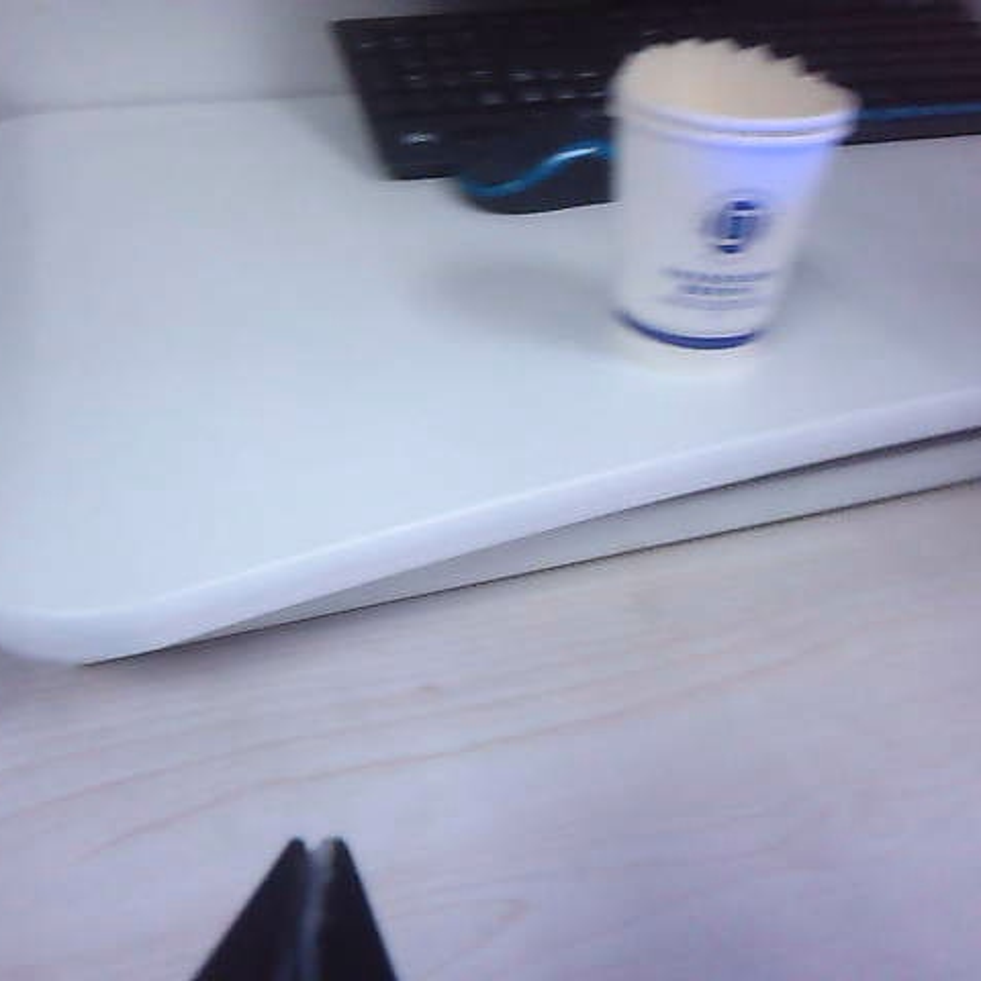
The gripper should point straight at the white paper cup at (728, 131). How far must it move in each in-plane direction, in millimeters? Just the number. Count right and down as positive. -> [+99, -40]
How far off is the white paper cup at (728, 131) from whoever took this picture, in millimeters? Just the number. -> 271
